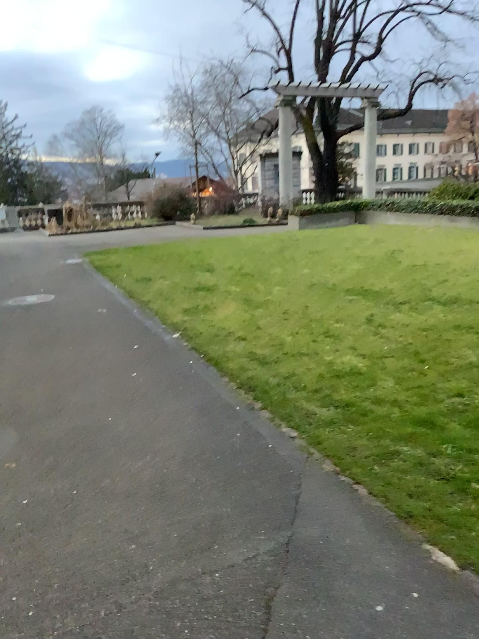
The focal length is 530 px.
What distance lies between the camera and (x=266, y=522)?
2400mm

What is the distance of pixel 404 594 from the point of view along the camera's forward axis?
1940mm

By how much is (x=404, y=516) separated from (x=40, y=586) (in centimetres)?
155

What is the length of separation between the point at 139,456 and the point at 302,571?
1293mm

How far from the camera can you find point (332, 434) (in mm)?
3197

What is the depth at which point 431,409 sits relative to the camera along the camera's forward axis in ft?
11.1

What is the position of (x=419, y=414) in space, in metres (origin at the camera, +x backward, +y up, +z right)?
(-3.33, -0.64, 1.13)

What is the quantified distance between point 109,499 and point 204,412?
113cm

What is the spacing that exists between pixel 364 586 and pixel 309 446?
112 centimetres

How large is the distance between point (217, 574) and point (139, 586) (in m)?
0.30

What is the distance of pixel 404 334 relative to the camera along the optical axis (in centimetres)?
480

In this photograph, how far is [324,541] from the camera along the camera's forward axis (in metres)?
2.23

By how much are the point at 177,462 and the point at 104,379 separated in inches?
63.7

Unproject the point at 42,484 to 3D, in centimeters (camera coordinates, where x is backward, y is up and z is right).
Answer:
(-281, -91, -104)

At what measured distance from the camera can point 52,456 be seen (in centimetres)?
310

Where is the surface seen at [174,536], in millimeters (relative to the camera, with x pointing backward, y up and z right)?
(-2332, -984, -280)

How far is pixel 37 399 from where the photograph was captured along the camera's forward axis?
4.03 m

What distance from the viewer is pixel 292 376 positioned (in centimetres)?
412
